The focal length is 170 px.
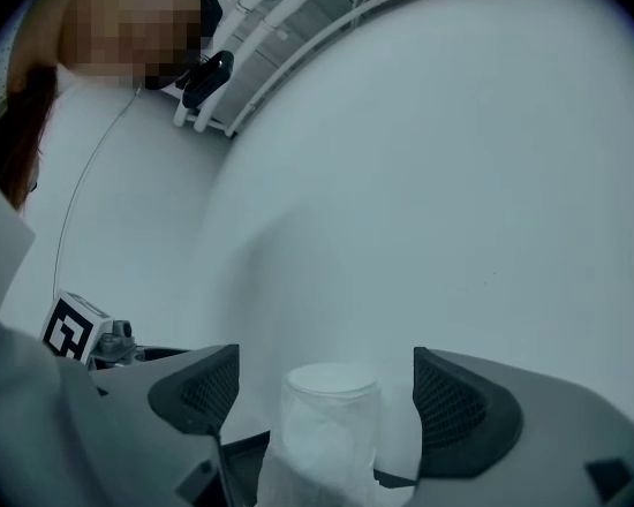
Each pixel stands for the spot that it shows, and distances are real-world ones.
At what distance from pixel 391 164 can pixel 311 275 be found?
16.0cm

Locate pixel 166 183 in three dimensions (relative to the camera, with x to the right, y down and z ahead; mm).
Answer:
(-1009, -483, 926)

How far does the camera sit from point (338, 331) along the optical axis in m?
0.162

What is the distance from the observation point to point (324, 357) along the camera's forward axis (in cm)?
16.2

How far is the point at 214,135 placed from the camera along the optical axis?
128.8 cm

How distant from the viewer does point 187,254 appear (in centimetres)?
95.4

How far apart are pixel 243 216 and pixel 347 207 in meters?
0.336

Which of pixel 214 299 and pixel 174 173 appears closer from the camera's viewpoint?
pixel 214 299

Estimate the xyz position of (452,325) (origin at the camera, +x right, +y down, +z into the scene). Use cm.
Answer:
(9.7, 5.1, 10.0)

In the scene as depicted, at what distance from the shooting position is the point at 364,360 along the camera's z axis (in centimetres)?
13.4

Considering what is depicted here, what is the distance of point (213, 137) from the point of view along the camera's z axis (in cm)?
127.7

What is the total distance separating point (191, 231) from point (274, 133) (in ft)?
2.873

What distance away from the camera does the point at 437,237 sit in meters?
0.126

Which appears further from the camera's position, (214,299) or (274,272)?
(214,299)

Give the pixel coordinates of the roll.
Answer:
(322, 455)

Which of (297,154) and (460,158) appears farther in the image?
(297,154)

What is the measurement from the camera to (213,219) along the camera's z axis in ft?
2.405

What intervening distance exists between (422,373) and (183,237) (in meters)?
1.278
